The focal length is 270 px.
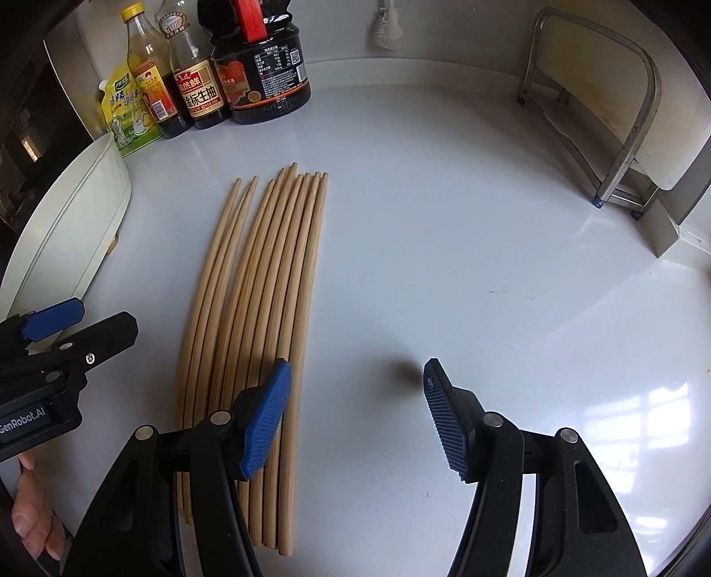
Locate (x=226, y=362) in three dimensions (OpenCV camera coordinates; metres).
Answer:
(-0.067, 0.031, 0.128)

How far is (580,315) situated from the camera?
0.415ft

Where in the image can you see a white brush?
[391,26]

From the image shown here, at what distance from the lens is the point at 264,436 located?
0.267 feet

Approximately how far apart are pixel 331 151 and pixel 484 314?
0.174 meters

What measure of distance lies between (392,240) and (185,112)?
35.9 centimetres

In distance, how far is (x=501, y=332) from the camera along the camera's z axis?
12.8 centimetres

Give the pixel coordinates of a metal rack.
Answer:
(613, 119)

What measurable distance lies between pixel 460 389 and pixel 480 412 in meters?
0.014

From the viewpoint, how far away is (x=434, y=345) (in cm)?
12.9

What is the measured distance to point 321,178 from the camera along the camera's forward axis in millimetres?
184

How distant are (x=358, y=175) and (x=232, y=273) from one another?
113mm

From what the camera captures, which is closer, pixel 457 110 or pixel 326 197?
pixel 326 197

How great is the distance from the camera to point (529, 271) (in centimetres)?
14.2

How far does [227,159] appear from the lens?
0.217 metres

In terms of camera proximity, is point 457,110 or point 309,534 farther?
point 457,110

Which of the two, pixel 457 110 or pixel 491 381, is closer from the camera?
pixel 491 381

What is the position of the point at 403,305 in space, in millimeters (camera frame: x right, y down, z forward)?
(24, 2, 139)

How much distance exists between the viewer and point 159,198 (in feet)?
0.682
